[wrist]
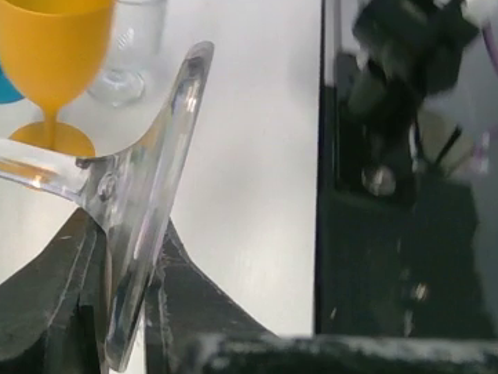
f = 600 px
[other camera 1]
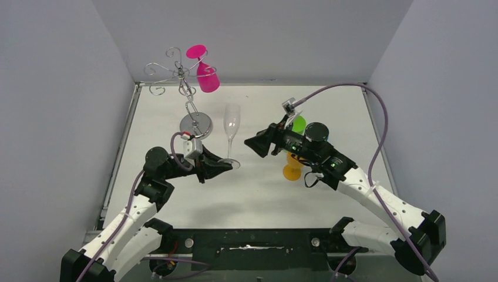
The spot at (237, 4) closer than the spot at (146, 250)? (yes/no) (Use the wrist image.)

No.

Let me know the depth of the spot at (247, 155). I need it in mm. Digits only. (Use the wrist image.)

528

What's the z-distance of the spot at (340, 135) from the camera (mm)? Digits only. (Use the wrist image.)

566

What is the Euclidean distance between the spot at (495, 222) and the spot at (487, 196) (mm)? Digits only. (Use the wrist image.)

29

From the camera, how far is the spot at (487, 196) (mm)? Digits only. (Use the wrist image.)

572

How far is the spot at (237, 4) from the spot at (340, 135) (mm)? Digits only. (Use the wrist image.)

216

